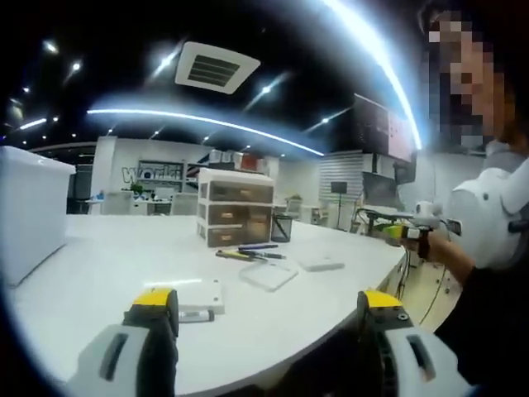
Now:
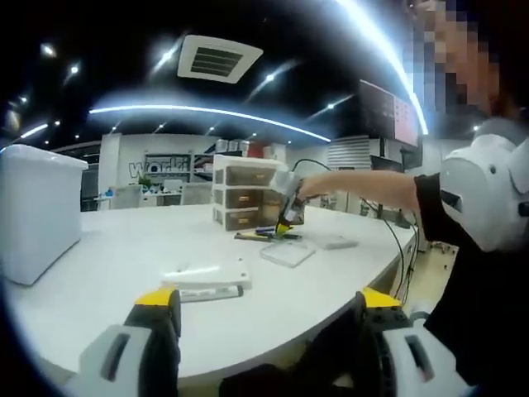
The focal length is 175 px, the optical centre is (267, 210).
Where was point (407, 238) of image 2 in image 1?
[397, 258]
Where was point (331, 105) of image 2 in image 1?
[325, 119]
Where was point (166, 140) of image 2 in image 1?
[161, 147]
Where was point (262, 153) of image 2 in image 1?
[255, 165]
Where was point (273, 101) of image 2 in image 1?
[268, 113]
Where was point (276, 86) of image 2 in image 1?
[271, 98]
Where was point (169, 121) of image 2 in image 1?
[164, 127]
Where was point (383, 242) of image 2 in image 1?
[371, 264]
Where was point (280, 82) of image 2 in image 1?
[276, 94]
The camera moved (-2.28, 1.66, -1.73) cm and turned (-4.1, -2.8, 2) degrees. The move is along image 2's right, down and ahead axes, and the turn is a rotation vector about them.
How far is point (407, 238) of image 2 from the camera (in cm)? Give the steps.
Match in image 1: (397, 258)
Lens distortion: too large to triangulate
Depth ≈ 49.4 cm
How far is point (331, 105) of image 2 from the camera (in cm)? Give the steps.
Match in image 1: (325, 119)
Lens distortion: too large to triangulate
Depth ≈ 301.1 cm
